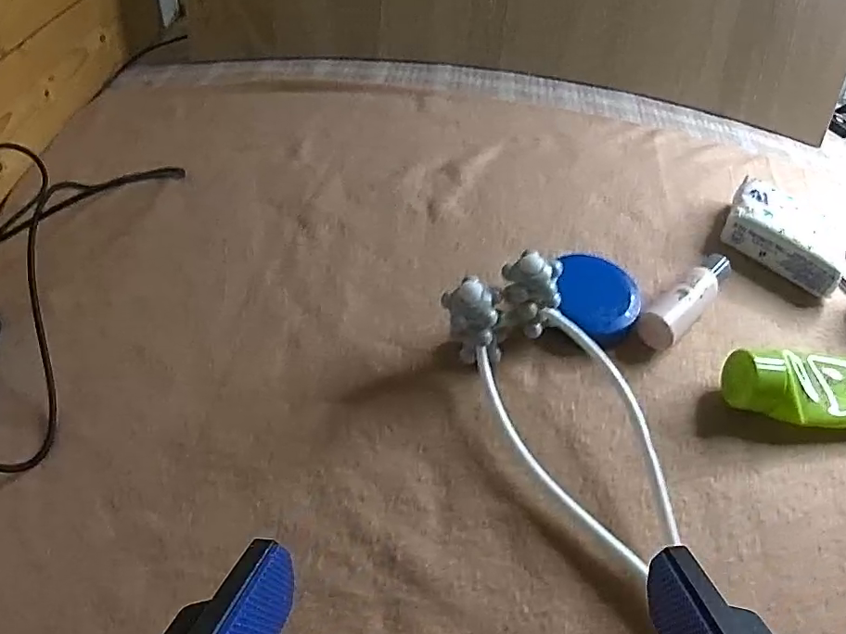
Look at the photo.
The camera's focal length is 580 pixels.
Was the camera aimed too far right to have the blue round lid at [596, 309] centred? no
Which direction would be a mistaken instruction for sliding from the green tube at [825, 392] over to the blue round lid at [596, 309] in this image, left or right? right
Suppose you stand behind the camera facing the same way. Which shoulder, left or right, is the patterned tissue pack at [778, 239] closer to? right
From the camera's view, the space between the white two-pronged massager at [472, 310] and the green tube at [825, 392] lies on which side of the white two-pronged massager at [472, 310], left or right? right
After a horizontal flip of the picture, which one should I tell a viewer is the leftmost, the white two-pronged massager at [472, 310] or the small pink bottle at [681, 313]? the small pink bottle
